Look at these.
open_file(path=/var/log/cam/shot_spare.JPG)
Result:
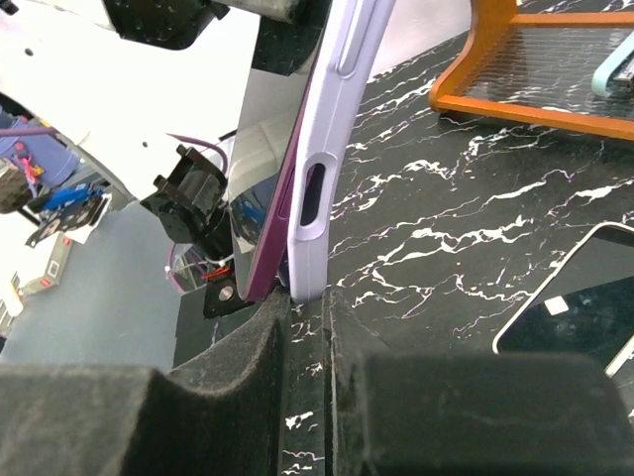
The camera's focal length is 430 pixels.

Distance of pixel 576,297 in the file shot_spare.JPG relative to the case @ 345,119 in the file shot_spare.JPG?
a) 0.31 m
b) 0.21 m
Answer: a) 0.31 m
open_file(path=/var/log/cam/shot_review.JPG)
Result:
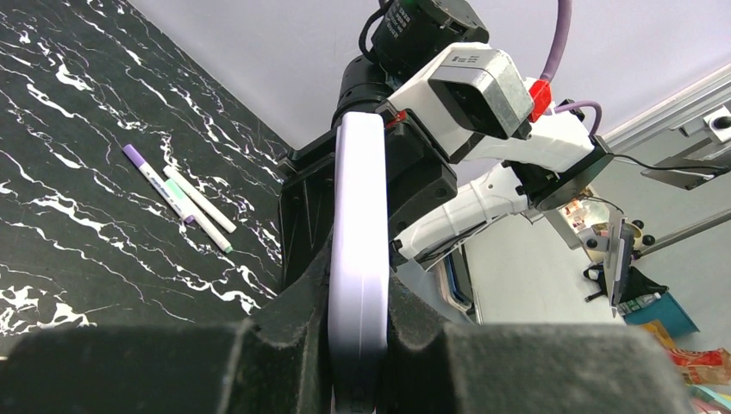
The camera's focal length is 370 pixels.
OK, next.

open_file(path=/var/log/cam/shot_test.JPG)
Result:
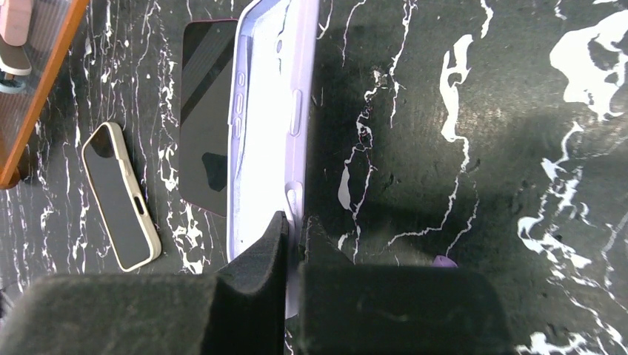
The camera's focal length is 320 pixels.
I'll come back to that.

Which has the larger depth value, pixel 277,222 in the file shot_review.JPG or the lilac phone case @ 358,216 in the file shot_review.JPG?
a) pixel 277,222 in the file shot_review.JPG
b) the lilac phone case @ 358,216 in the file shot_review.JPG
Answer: a) pixel 277,222 in the file shot_review.JPG
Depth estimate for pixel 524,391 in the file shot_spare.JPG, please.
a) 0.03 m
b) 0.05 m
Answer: a) 0.03 m
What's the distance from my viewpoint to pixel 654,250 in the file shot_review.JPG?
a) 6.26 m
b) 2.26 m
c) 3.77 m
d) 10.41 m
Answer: b) 2.26 m
